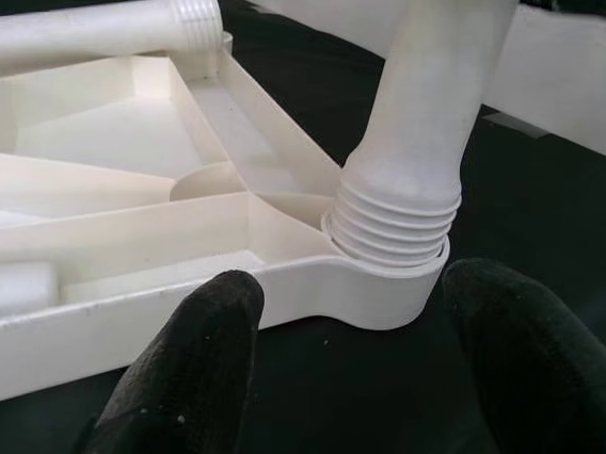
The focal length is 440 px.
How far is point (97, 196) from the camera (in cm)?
22.1
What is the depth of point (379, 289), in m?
0.190
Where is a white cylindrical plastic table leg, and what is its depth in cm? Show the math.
Location: (389, 217)
Endpoints: (378, 95), (471, 128)
Size in pixels = √((471 - 378)² + (128 - 95)²) = 99 px
True size ≈ 3.9 cm
Distance = focal length × true size / size in pixels = 440 × 3.9 / 99 = 17.3 cm
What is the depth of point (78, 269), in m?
0.201
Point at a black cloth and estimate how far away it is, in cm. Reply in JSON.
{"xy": [351, 399], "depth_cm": 17.9}
